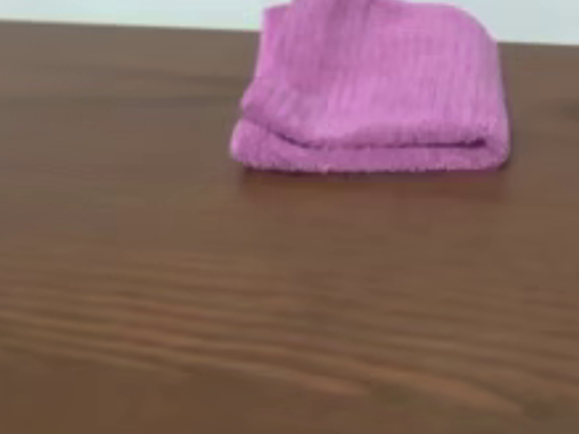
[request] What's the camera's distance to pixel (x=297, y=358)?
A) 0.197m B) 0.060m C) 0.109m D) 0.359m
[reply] D
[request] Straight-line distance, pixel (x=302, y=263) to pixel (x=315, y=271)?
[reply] 0.010m
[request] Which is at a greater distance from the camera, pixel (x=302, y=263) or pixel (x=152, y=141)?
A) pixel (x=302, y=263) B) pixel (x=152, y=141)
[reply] B
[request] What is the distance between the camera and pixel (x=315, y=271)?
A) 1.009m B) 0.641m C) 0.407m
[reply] C
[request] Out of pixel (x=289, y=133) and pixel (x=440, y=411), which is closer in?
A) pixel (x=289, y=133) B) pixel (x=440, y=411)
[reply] B
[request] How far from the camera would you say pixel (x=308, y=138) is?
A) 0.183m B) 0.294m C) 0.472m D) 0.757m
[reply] C
